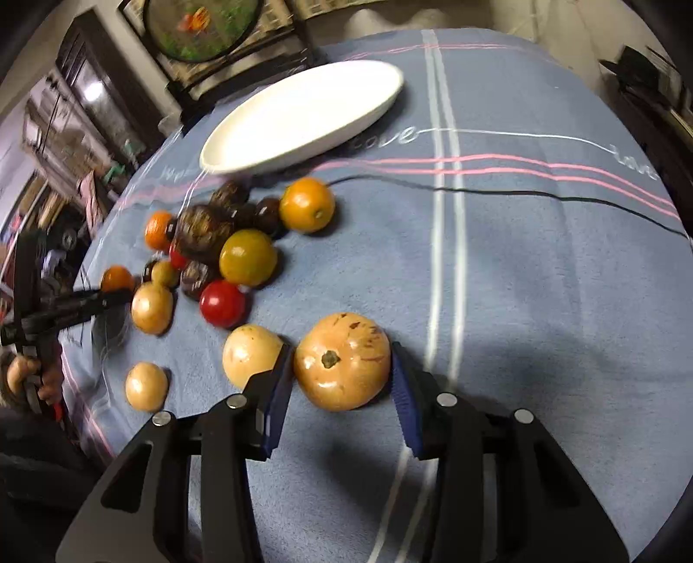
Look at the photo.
I'd like to know the distance between the surface at (163, 148) and the surface at (230, 392).
66.7 centimeters

Estimate the depth separation of the plate at (302, 113) relative to the tan speckled fruit at (341, 359).
18.6 centimeters

what is distance of the surface at (163, 148) to the camera
49.8 centimeters

